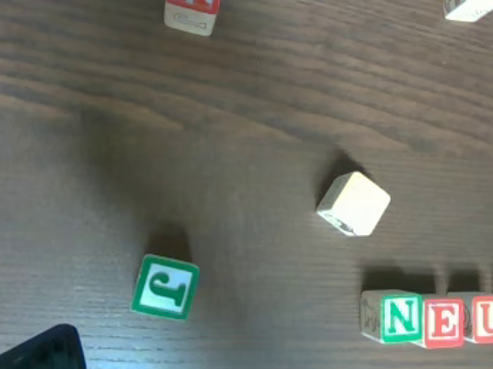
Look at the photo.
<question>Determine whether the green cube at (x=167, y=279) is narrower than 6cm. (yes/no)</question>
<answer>yes</answer>
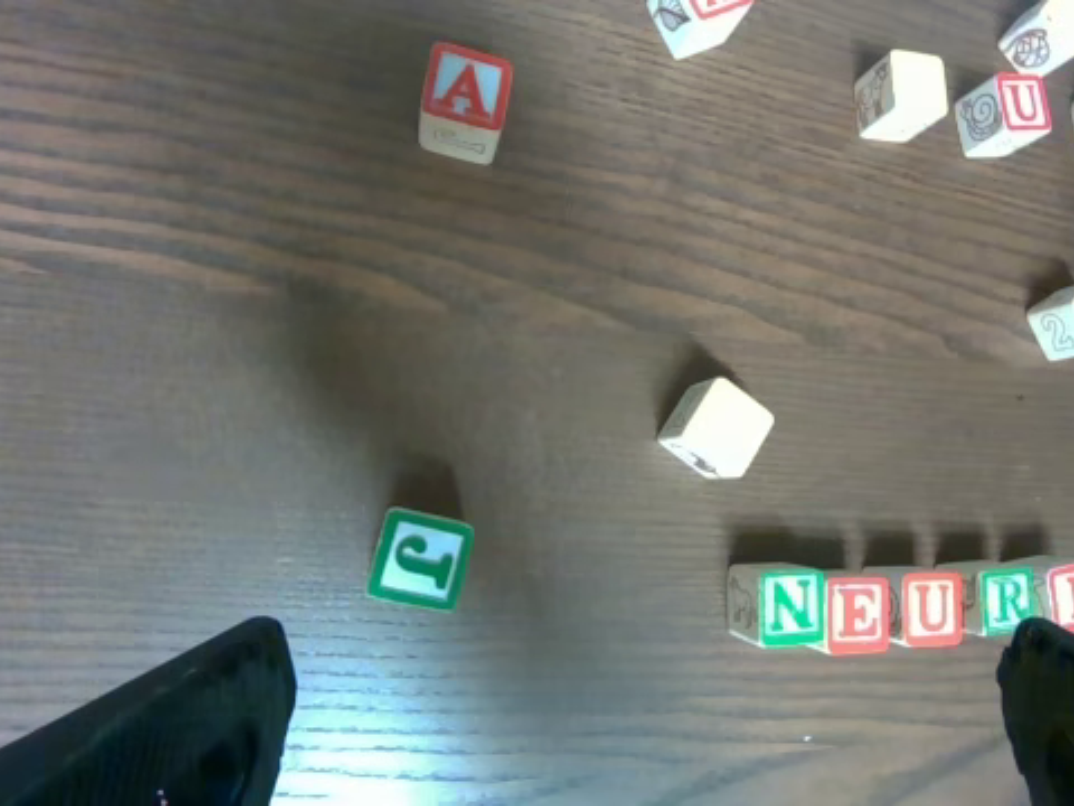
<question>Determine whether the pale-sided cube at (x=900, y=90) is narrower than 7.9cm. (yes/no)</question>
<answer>yes</answer>
